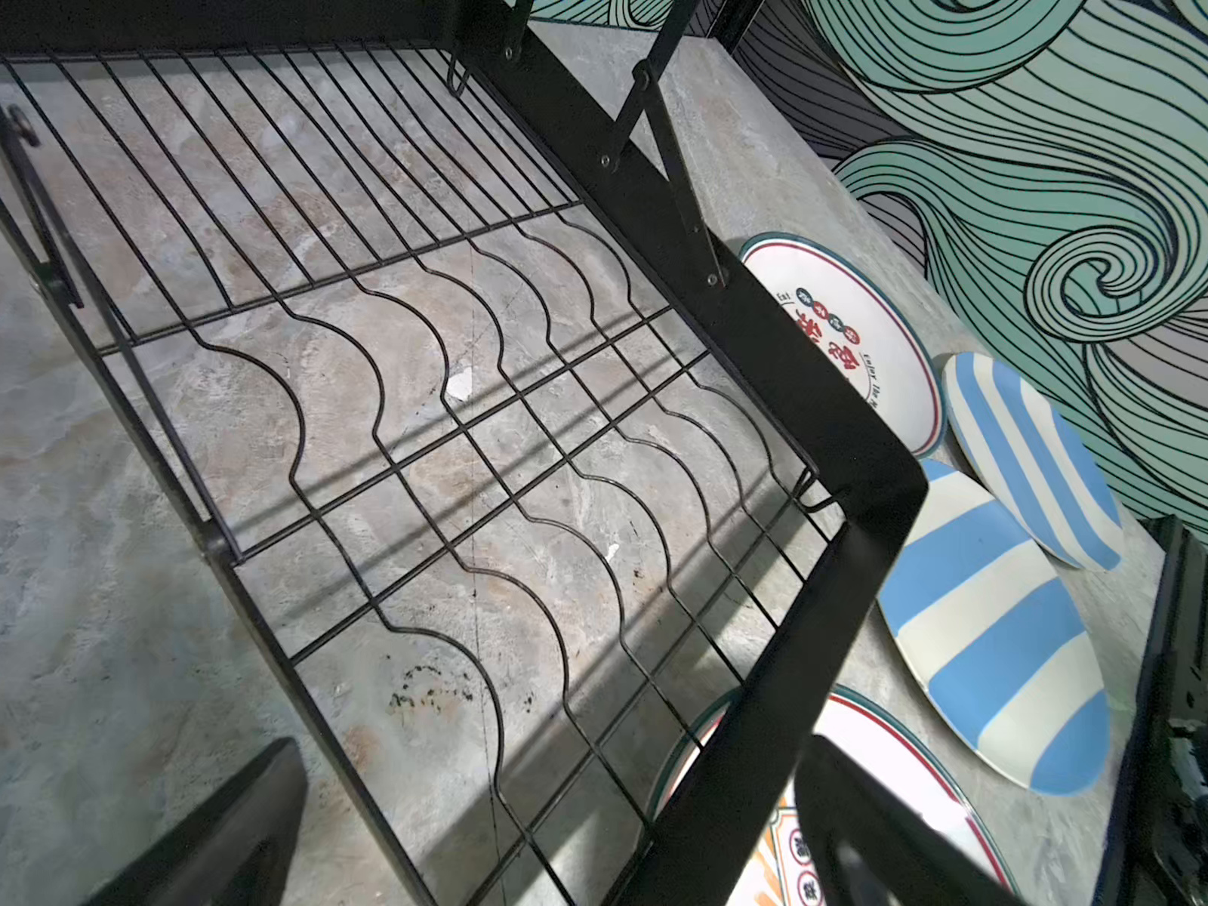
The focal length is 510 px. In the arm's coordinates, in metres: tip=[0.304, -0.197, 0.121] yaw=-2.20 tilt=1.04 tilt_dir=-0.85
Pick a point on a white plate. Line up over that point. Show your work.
White plate: pixel (779, 876)
Where the gripper would land: (447, 765)
Gap right in the image: about 0.144 m
Gap up in the image: about -0.038 m
Image right, in the arm's axes = (cos(yaw), sin(yaw)) = (cos(-2.20), sin(-2.20)) = (-0.589, -0.808)
Image up, in the arm's axes = (-sin(yaw), cos(yaw)) = (0.808, -0.589)
Move = gap right * image right + gap up * image up = 0.144 * (-0.589, -0.808) + (-0.038) * (0.808, -0.589) = (-0.116, -0.094) m
New position = tip + move = (0.304, -0.197) + (-0.116, -0.094) = (0.188, -0.291) m
Distance to move = sqrt((-0.116)^2 + (-0.094)^2) = 0.149 m
Lined up before the move (within 0.02 m)? 0.149 >= 0.02, so no
